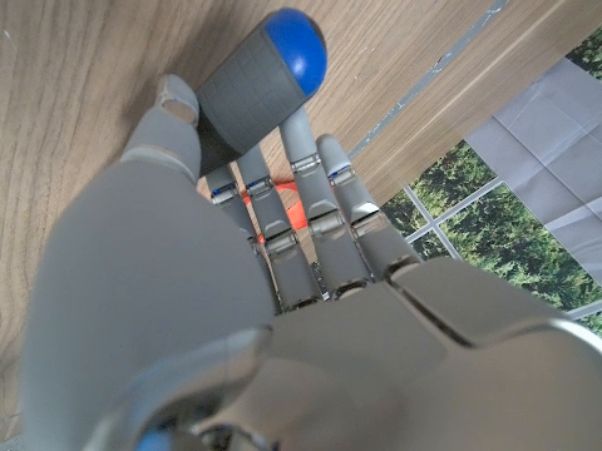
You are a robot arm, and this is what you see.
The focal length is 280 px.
Input: Please estimate how far the point at (400, 144) lies from the point at (526, 184). [centimeters] Just the number.
Output: 22.6
Input: Estimate the distance that separates the point at (137, 26) and the point at (477, 196). [centimeters] Just the number.
Output: 53.9
Input: Please compare the point at (361, 135) and the point at (100, 33) and say which is nearer to the camera.
Output: point at (100, 33)
Input: Need to know how much deeper the point at (526, 184) is than the point at (400, 144). [centimeters] Just the number.
Output: 7.4
